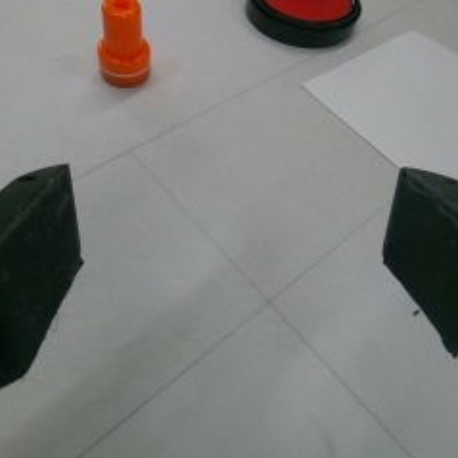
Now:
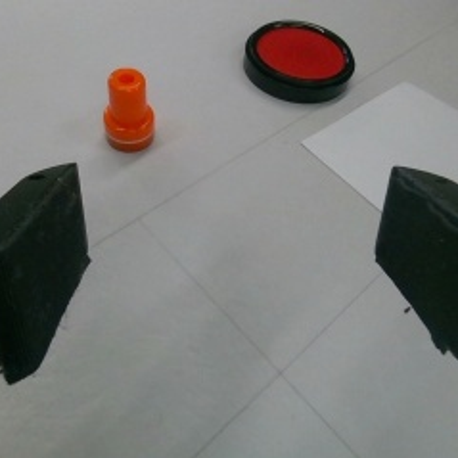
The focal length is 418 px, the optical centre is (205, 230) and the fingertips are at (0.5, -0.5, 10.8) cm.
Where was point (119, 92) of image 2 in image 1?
[113, 17]
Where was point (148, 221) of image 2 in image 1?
[140, 153]
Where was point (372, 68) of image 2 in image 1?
[379, 16]
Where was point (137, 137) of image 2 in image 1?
[131, 70]
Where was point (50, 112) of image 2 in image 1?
[45, 45]
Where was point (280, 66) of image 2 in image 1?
[282, 6]
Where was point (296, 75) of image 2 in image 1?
[297, 16]
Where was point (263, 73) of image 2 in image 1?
[264, 13]
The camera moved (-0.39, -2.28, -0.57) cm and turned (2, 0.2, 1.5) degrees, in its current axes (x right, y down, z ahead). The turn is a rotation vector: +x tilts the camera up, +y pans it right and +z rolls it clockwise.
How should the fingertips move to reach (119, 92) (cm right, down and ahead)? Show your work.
In image 1: (113, 17)
Lens distortion: small
With the camera's turn undone = (113, 17) rotated by (-2, -0.2, -1.5) degrees = (108, 37)
Shift in y = 37 - 92 = -55 px
Pixels from centre = 37 - 230 = -193 px
Depth = (focal length * move down - pixels from centre * move ahead) / shift = (418 * (-2.28) - (-193) * (-0.57)) / (-55) = (-953.04 - 110.01) / (-55) = -1063.05 / (-55) = 19.3 cm
Right of the camera = (x - centre x) * depth / focal length = (119 - 205) * 19.3 / 418 = -4.0 cm
Down from the camera = (y - centre y) * depth / focal length = (92 - 230) * 19.3 / 418 = -6.4 cm
From the fingertips = (right, down, depth) - fingertips = (-4.0, -6.4, 19.3) - (0.5, -0.5, 10.8) = (-4.5, -5.9, 8.5) cm
Between the fingers? no
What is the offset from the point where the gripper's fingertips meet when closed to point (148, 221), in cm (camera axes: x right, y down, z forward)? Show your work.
In image 1: (140, 153)
Lens distortion: small
With the camera's turn undone = (140, 153) rotated by (-2, -0.2, -1.5) degrees = (137, 170)
Shift in y = 170 - 221 = -51 px
Pixels from centre = 170 - 230 = -60 px
Depth = (focal length * move down - pixels from centre * move ahead) / shift = (418 * (-2.28) - (-60) * (-0.57)) / (-51) = (-953.04 - 34.2) / (-51) = -987.24 / (-51) = 19.4 cm
Right of the camera = (x - centre x) * depth / focal length = (148 - 205) * 19.4 / 418 = -2.6 cm
Down from the camera = (y - centre y) * depth / focal length = (221 - 230) * 19.4 / 418 = -0.4 cm
From the fingertips = (right, down, depth) - fingertips = (-2.6, -0.4, 19.4) - (0.5, -0.5, 10.8) = (-3.1, 0.1, 8.6) cm
Between the fingers? no
